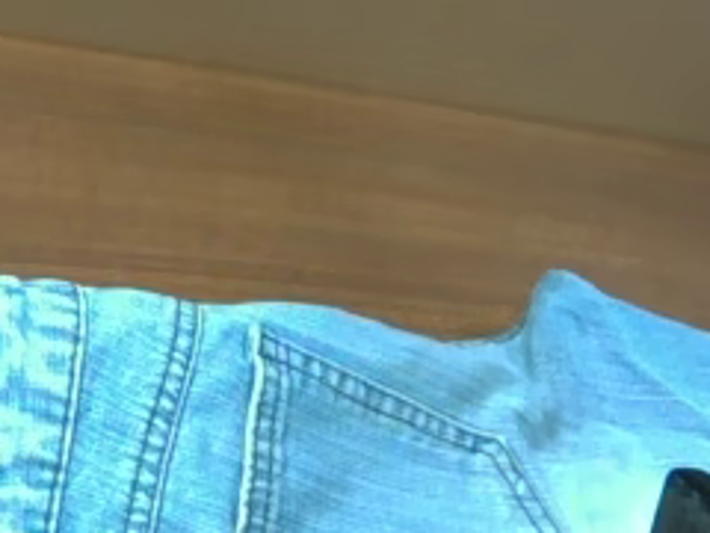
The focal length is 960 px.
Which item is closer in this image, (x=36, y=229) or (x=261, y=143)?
(x=36, y=229)

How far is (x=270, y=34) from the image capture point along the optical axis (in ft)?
2.00

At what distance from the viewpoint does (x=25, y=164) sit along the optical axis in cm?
45.5

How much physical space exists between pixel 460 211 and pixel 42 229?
241 millimetres

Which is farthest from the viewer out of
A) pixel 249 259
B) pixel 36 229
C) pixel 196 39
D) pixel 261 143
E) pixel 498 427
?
pixel 196 39

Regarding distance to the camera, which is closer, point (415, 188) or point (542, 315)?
point (542, 315)

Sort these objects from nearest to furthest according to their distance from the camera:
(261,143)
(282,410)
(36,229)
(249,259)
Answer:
(282,410), (36,229), (249,259), (261,143)

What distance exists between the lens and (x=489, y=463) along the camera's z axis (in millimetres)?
366

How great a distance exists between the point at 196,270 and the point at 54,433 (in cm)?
17.0

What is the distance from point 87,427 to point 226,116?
321 millimetres

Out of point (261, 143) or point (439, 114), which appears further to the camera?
point (439, 114)

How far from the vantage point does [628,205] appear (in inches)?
24.91

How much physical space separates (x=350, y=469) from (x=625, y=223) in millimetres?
336

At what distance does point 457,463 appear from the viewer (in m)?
0.36

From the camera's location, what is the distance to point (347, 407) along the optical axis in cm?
34.2

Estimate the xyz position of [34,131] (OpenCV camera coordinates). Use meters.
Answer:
(-0.169, -0.070, 0.484)

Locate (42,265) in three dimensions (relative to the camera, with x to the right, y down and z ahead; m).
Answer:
(-0.133, 0.000, 0.397)

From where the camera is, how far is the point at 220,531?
0.29 m

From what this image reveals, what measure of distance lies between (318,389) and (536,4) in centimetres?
39.1

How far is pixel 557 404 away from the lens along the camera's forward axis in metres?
0.41

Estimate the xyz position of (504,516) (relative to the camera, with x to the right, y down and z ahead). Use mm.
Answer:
(50, 87, 359)

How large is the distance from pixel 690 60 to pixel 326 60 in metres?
0.26

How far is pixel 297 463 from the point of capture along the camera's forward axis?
320 mm
